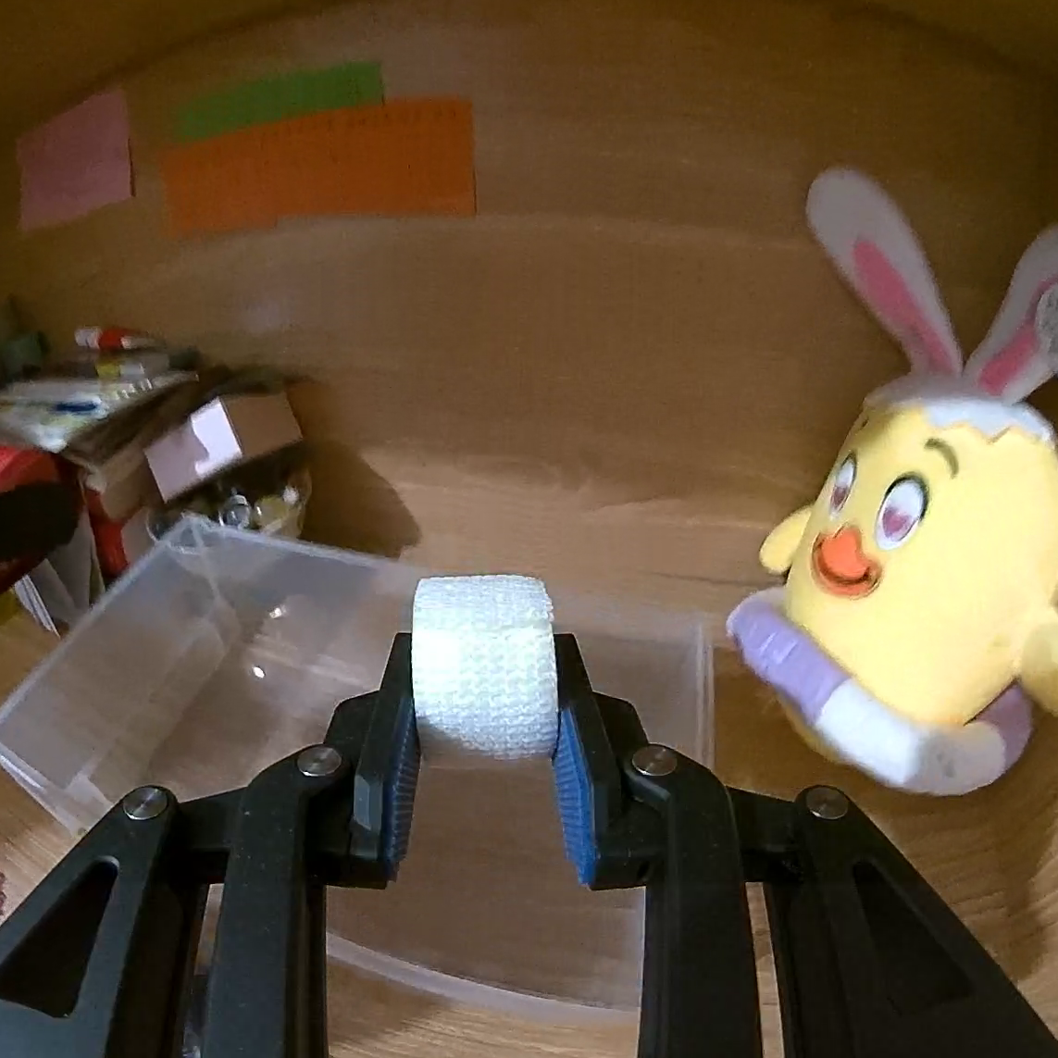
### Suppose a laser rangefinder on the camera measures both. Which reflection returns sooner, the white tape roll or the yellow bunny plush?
The white tape roll.

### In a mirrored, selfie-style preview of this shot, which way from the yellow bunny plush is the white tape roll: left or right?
Right.

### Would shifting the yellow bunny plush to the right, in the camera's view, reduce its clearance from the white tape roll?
No.

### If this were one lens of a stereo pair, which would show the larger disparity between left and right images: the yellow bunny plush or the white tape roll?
The white tape roll.

